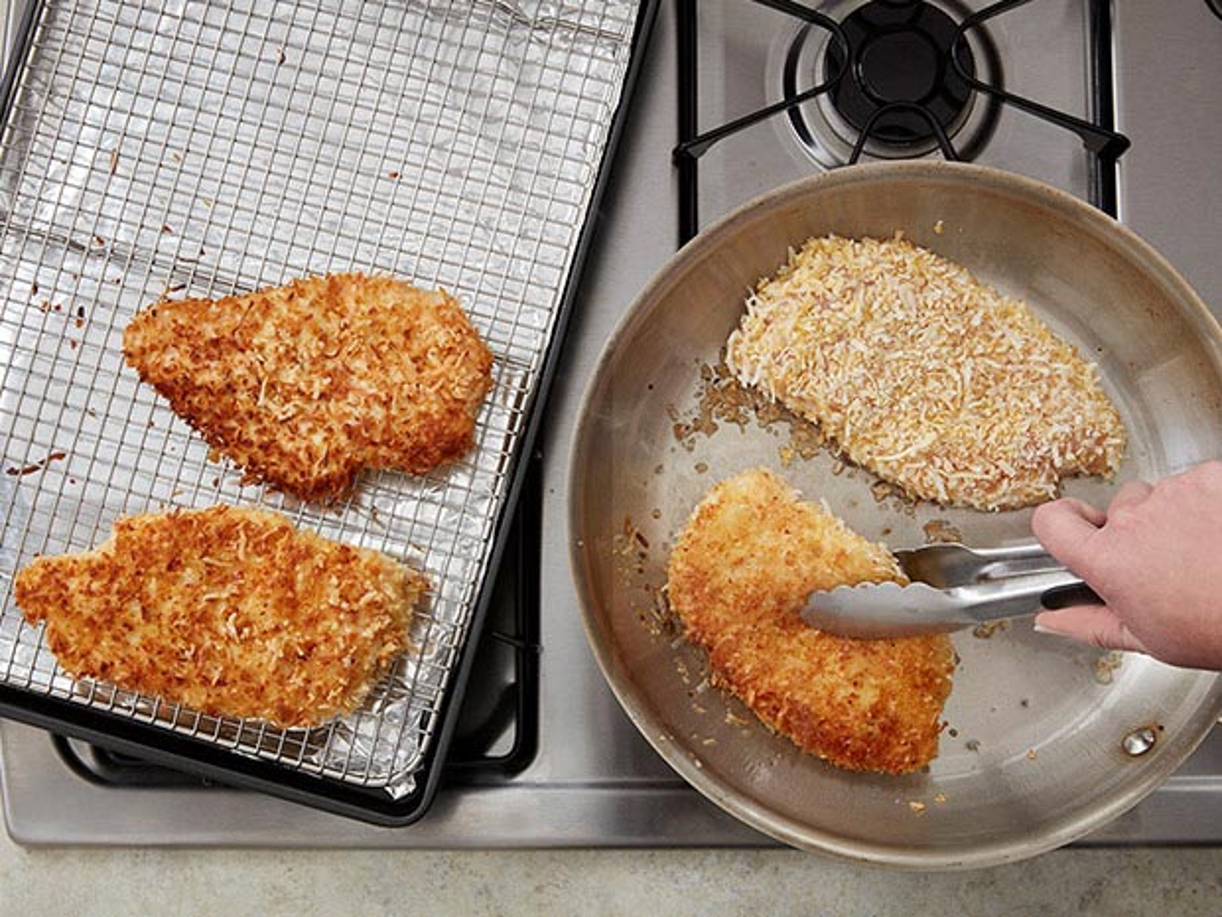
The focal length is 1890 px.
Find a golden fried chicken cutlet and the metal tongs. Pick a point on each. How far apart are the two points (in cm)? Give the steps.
Golden fried chicken cutlet: pixel (225, 614), depth ≈ 80.9 cm
Metal tongs: pixel (949, 594), depth ≈ 78.2 cm
Difference across the image ≈ 30.5 cm
Depth difference = 80.9 − 78.2 = 2.7 cm
Distance = √(difference across the image² + depth difference²) = √(30.5² + 2.7²) = 30.6 cm
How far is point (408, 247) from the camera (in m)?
0.844
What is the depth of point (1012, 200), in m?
0.820
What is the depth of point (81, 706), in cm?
82.4
